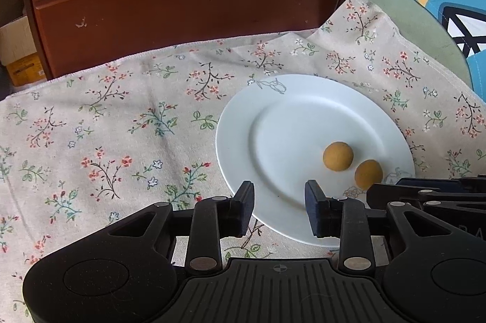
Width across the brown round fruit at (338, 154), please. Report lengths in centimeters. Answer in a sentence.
The brown round fruit at (338, 154) measures 2.8 cm across.
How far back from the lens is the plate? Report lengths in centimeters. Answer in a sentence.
Seen from the camera, the plate lies at a depth of 26.6 cm.
